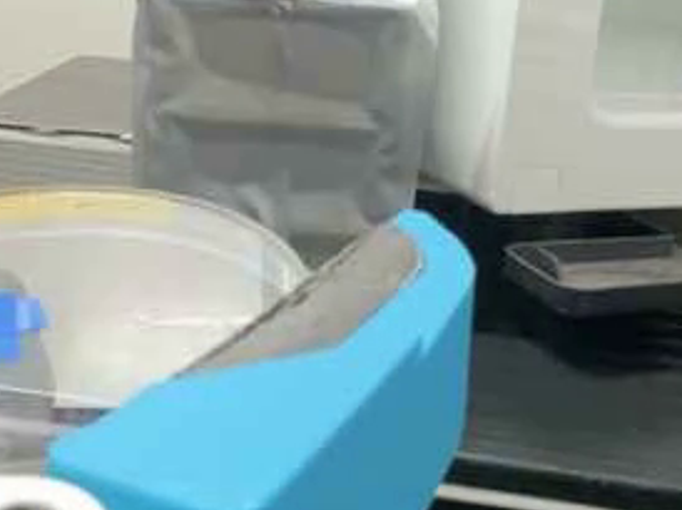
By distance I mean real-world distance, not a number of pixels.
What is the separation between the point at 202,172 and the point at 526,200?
0.11m

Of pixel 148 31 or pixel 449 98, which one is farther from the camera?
pixel 449 98

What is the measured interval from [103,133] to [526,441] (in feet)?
1.25

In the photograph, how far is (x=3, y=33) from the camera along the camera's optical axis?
1.32 m

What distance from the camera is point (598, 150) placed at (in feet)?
1.23

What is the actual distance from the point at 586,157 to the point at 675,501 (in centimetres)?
12.8

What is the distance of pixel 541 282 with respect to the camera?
348 mm

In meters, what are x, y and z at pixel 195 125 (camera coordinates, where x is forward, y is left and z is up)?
(0.345, 0.047, 0.042)

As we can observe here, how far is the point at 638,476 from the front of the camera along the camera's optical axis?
0.29 meters

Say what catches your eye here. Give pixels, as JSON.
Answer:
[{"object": "lid", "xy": [148, 289]}]

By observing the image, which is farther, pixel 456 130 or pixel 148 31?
pixel 456 130

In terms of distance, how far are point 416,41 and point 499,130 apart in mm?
45

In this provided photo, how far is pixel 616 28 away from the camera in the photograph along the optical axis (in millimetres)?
687

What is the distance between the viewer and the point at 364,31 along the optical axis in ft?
1.10

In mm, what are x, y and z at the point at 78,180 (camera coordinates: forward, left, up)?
(514, 124, 36)

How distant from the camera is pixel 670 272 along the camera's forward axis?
38.3 cm

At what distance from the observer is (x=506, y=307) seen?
0.40 metres
